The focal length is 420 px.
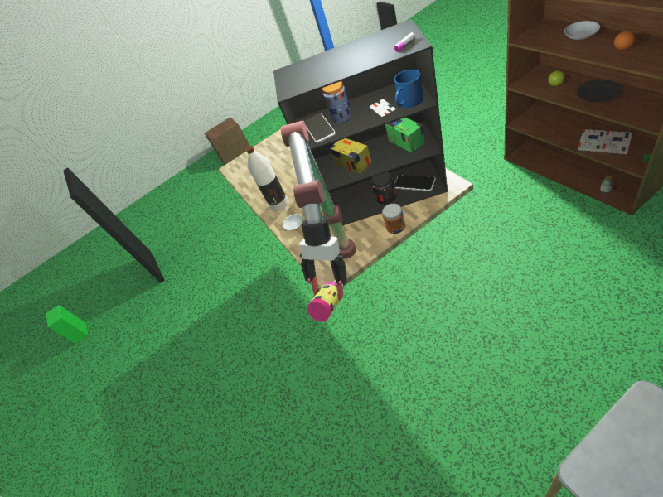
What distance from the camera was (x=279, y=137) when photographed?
2.17m

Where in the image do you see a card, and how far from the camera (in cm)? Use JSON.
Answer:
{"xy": [382, 108], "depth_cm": 138.4}

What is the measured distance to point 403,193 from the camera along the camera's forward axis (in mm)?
1646

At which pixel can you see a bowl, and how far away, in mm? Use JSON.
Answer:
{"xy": [292, 222], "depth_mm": 1728}

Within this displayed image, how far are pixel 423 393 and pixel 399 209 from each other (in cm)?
95.9

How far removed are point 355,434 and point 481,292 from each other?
3.124ft

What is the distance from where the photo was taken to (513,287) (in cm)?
214.4

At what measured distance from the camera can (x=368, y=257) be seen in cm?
150.3

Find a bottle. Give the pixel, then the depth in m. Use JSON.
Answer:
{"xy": [266, 180], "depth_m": 1.675}

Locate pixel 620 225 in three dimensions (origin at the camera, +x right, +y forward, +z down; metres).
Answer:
(1.518, 2.190, -0.120)

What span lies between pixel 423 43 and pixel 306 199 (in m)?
0.61

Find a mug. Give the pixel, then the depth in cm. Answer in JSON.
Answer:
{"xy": [408, 91], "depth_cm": 129.8}

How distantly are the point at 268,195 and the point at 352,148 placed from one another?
0.44 metres

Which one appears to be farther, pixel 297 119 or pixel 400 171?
pixel 400 171

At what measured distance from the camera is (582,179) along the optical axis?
2.43 meters

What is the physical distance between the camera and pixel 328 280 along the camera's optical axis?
1.49 metres

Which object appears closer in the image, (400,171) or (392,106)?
(392,106)

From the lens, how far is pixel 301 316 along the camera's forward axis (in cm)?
241.5

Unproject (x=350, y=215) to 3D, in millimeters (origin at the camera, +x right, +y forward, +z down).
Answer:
(77, 1652, -130)

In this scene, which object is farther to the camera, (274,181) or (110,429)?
(110,429)

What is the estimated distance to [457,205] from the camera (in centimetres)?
260.0
